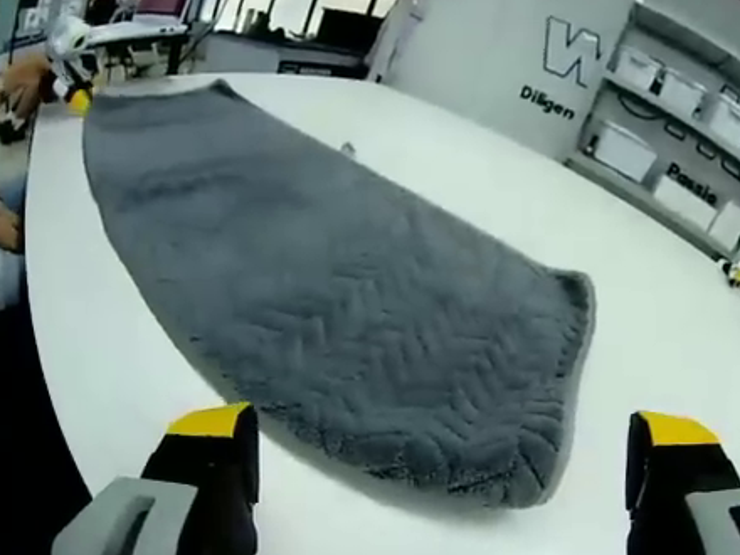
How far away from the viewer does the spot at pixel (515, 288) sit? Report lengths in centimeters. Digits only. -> 29.5
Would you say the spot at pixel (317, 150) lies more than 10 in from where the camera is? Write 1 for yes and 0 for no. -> 1
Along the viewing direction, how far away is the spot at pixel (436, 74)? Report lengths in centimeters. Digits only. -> 254.9
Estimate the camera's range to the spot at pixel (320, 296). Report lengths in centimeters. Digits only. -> 23.4
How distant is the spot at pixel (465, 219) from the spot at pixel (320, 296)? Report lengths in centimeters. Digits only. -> 22.8
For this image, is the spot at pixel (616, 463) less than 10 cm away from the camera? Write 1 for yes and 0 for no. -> 0
